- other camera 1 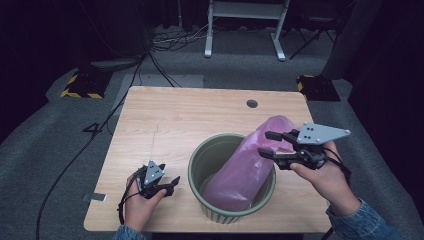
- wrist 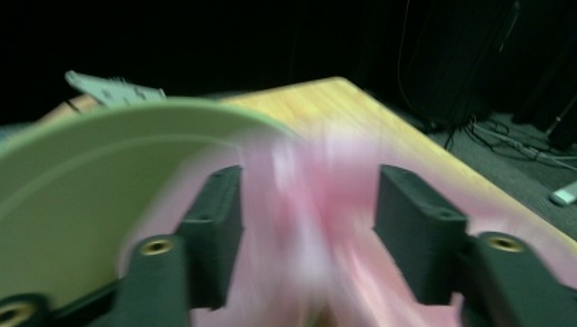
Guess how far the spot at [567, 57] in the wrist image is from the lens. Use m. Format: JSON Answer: {"estimate_m": 1.68}
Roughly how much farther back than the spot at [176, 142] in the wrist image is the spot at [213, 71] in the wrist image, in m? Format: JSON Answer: {"estimate_m": 1.15}
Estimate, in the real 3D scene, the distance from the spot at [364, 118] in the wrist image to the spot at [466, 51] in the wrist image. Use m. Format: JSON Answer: {"estimate_m": 1.14}
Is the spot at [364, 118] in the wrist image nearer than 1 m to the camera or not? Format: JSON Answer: {"estimate": true}
